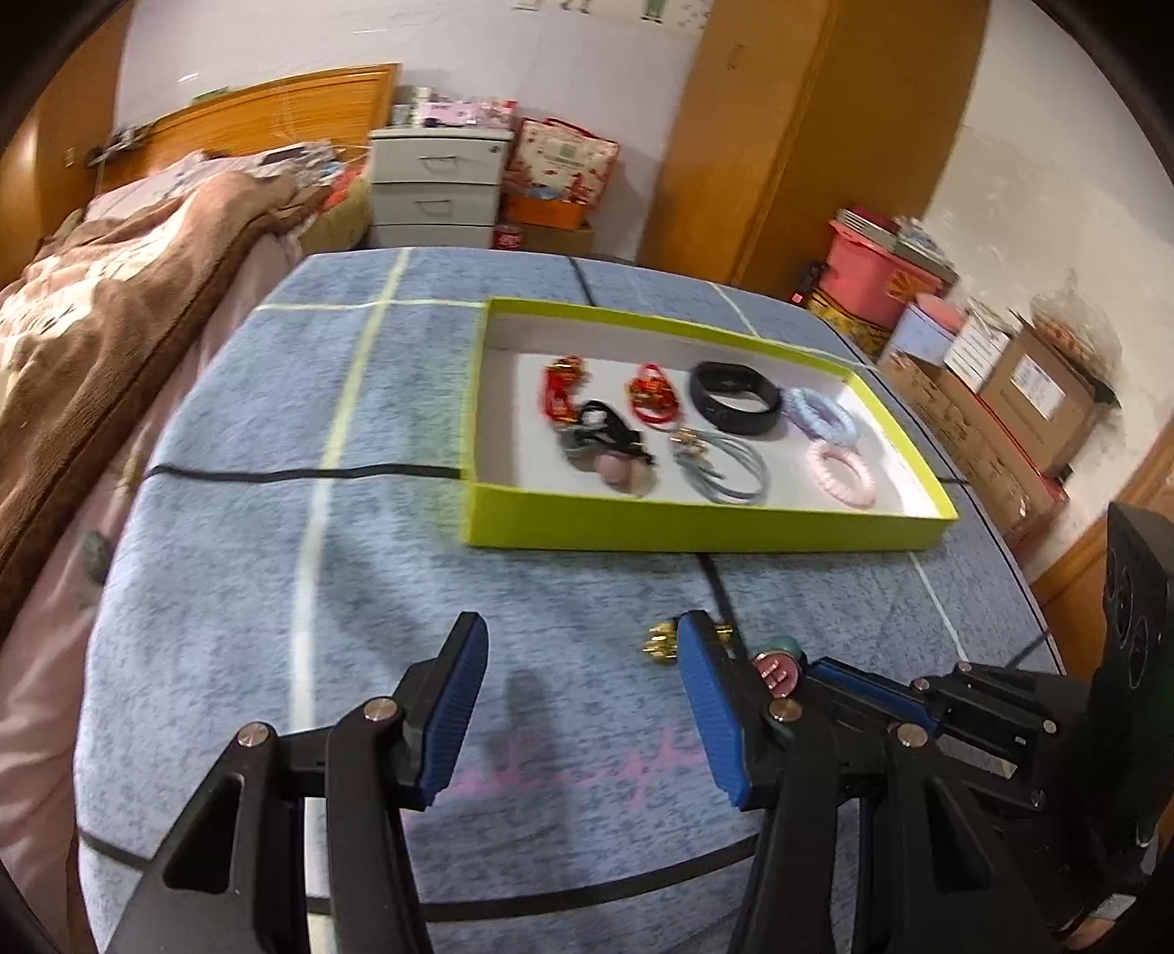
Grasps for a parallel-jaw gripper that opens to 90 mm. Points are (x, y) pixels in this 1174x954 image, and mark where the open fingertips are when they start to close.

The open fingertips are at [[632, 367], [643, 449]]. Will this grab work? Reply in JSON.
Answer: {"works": true}

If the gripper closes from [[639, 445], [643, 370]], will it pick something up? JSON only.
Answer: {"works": true}

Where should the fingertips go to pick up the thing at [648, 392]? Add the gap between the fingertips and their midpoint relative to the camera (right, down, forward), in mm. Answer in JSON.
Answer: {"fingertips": [[623, 403], [685, 398]], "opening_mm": 42, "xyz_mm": [41, -57, 241]}

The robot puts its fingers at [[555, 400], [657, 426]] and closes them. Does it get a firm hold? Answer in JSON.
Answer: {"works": false, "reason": "finger_hits_object"}

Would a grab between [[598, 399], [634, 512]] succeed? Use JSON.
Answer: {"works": true}

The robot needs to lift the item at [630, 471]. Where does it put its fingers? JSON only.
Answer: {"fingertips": [[528, 470], [625, 409]]}

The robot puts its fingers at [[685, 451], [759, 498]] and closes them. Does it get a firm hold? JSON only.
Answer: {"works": false, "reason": "finger_hits_object"}

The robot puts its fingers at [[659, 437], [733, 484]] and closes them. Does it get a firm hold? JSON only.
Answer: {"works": true}

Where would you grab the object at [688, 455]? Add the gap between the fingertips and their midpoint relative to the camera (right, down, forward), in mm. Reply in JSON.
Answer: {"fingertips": [[664, 433], [722, 496]], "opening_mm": 46, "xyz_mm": [55, -20, 217]}

